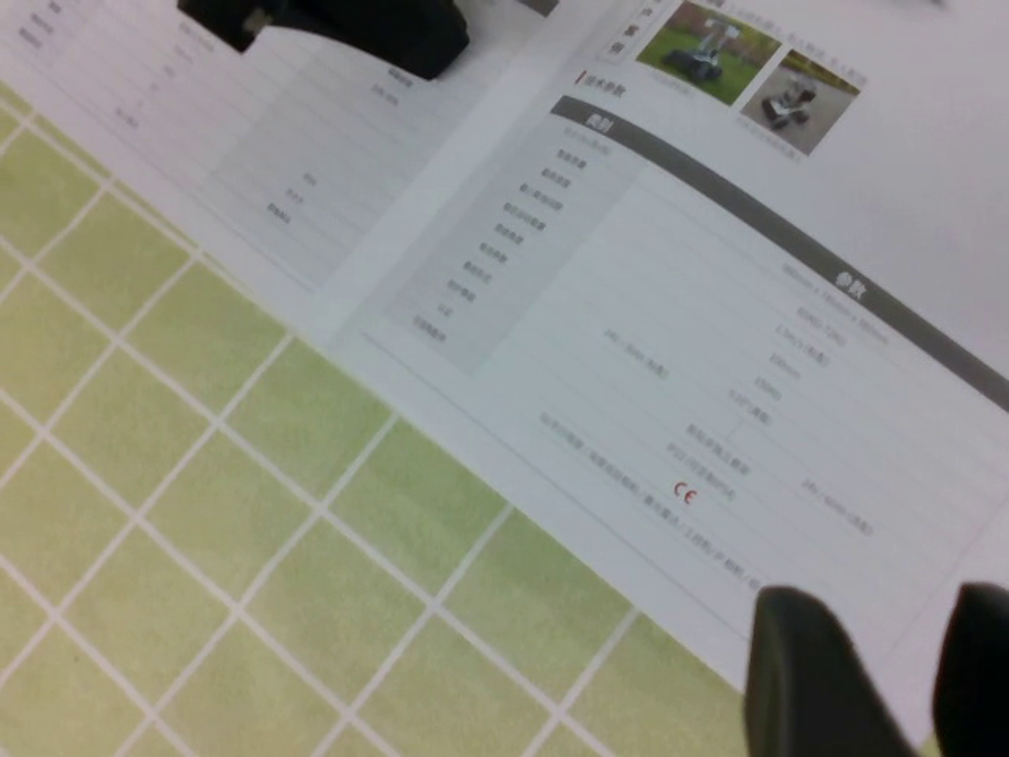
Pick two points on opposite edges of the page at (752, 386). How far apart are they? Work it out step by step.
Physical size ~ 19.0 cm
Edge pixels: (601, 573), (991, 95)
Size in the image = sqrt((991 - 601)**2 + (573 - 95)**2) = 617 px
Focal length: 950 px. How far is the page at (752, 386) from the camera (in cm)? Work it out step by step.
Distance = focal length * physical size / size in the image = 950 * 19.0 / 617 = 29.3 cm
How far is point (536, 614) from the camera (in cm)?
28.8
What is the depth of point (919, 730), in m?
0.262
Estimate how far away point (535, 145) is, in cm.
32.0
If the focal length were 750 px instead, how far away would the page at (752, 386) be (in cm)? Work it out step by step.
Distance = focal length * physical size / size in the image = 750 * 19.0 / 617 = 23.1 cm
